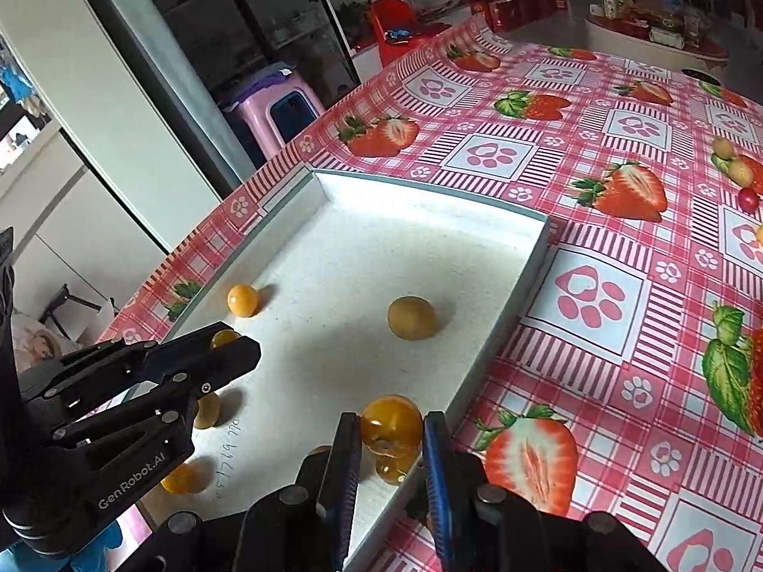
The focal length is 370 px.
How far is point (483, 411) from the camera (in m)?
0.19
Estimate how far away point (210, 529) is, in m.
0.07
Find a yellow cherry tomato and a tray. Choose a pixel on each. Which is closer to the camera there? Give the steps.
Yellow cherry tomato: at (390, 424), depth ~ 11.5 cm
Tray: at (350, 242), depth ~ 28.3 cm
Compare the depths: 11.5 < 28.3
Closer: yellow cherry tomato
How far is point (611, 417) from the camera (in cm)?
16.5
